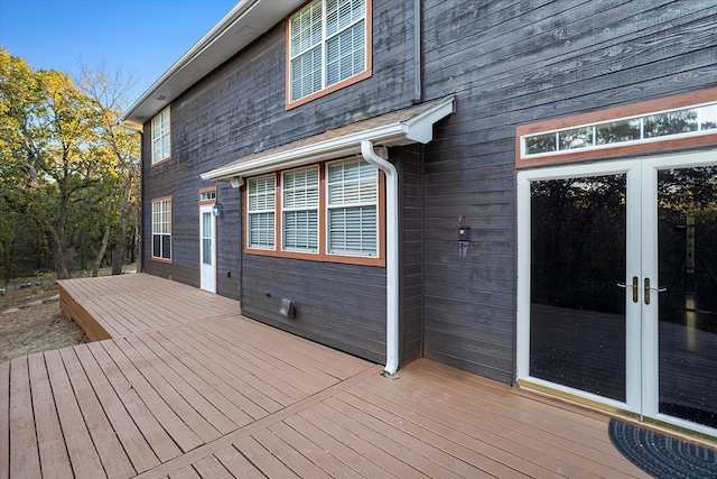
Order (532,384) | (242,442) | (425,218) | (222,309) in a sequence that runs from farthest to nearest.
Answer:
(222,309) → (425,218) → (532,384) → (242,442)

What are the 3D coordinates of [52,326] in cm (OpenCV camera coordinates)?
(-715, 204, 804)

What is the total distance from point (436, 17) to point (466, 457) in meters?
3.86

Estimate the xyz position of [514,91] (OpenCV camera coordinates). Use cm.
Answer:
(136, -128, 299)

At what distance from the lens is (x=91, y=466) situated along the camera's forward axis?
2039 mm

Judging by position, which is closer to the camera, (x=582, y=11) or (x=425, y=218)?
(x=582, y=11)

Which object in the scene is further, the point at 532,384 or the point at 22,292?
the point at 22,292

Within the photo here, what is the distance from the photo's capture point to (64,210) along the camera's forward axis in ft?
48.2

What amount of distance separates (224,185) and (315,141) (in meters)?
4.02

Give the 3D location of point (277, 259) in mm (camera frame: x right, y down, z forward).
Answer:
(-1158, 287, 4910)

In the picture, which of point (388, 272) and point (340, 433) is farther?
point (388, 272)

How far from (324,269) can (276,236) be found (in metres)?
1.16

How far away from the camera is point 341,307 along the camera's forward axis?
393 centimetres

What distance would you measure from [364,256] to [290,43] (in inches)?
146

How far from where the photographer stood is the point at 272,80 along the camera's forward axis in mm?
5707

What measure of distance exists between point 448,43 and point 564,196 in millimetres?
1900

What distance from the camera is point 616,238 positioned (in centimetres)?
251

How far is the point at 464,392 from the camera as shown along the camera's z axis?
2.93 meters

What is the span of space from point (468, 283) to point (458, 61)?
2.16 meters

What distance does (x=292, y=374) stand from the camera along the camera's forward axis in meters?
3.34

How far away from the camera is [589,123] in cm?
259

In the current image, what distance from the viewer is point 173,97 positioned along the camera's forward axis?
8914mm

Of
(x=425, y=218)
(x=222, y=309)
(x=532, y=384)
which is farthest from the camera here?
(x=222, y=309)
